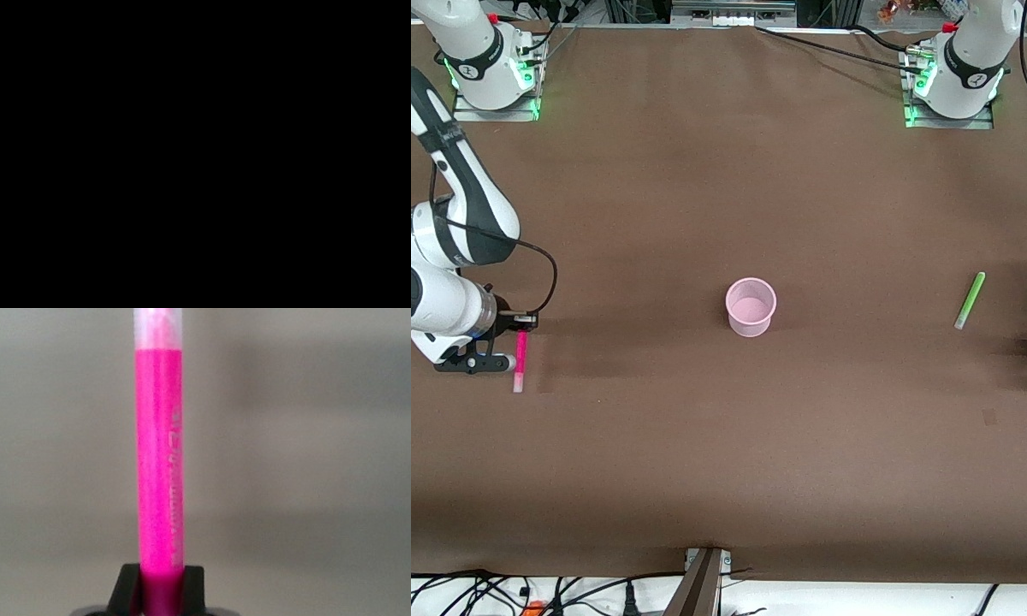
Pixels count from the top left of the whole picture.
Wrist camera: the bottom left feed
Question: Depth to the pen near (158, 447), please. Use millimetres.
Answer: 136 millimetres

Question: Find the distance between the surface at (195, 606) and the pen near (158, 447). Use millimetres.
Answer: 50 millimetres

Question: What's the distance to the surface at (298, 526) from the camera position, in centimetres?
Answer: 21.4 centimetres

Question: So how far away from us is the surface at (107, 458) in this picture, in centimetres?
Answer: 20.7 centimetres

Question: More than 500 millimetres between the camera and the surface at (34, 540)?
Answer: nope

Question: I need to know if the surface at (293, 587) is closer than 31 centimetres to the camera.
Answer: yep

